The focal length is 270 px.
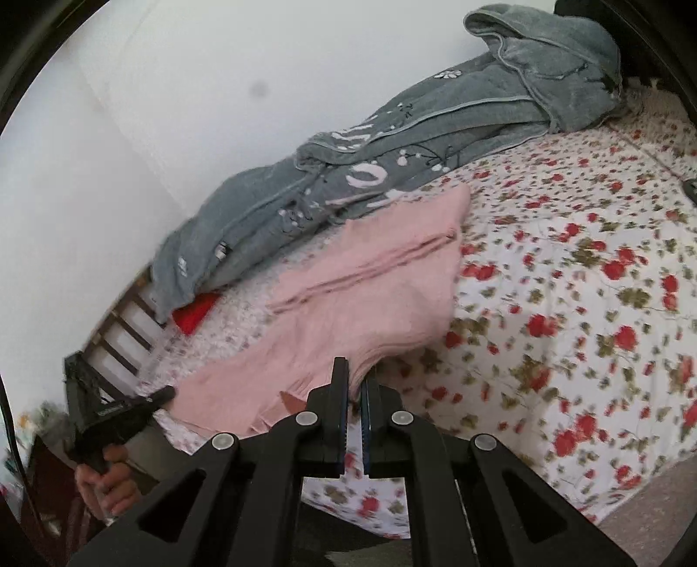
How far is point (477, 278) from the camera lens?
258 mm

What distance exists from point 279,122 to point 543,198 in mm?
938

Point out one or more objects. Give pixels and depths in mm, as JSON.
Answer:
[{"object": "slatted wooden headboard", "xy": [126, 323], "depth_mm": 851}]

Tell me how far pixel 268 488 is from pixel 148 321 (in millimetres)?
1275

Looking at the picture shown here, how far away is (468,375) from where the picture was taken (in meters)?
0.201

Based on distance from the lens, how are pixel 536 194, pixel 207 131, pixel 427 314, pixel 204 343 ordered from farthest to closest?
pixel 207 131
pixel 204 343
pixel 536 194
pixel 427 314

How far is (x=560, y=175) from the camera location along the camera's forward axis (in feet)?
0.929

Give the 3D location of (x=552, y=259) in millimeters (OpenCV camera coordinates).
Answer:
(185, -35, 200)

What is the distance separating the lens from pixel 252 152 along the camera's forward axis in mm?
936

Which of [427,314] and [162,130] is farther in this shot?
[162,130]

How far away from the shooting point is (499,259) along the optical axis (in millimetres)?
253

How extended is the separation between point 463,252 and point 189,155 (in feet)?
4.296

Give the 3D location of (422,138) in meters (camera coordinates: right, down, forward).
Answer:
(0.151, -0.347, 0.506)

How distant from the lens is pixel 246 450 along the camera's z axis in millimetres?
67

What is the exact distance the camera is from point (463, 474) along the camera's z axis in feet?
0.208

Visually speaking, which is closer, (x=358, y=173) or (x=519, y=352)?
(x=519, y=352)

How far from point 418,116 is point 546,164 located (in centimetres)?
30.6

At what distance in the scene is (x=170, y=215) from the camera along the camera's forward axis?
3.820 ft
